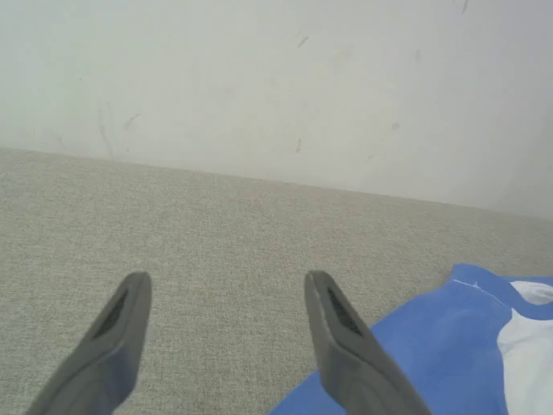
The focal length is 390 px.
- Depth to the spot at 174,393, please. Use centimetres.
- 18.1 centimeters
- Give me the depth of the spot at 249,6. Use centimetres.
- 48.0 centimeters
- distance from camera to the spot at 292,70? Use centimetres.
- 52.3 centimeters
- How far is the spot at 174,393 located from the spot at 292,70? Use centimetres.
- 43.7 centimeters
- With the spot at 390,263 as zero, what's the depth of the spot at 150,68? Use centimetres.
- 18.6 centimeters
